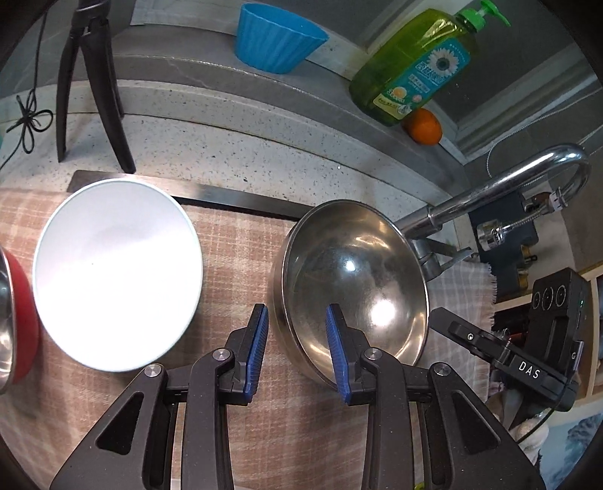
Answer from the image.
The point at (468, 143) is how far from the camera? Give it in inches. A rough figure will do. Number only.
Answer: 17
The point at (302, 446) is how far from the camera? Give it in inches. A rough figure will do. Number only.
Answer: 6
Work out how far the point at (468, 143) is from the point at (351, 123). Give it in inches. A rough figure will do. Number only.
Answer: 17
How far is the point at (351, 123) from where the picture was taken? Give it in inches. A rough figure will do. Number only.
Answer: 11
what is the distance from camera to the point at (379, 179) minus the distance to the point at (211, 98)
Give it in inches. A rough figure will do. Number only.
Answer: 7
i need the depth for the point at (323, 133)
Give it in inches. A rough figure will do. Number only.
Answer: 11
Let me know the depth of the point at (302, 382). Give it in inches. A rough figure will do. Number only.
Answer: 7
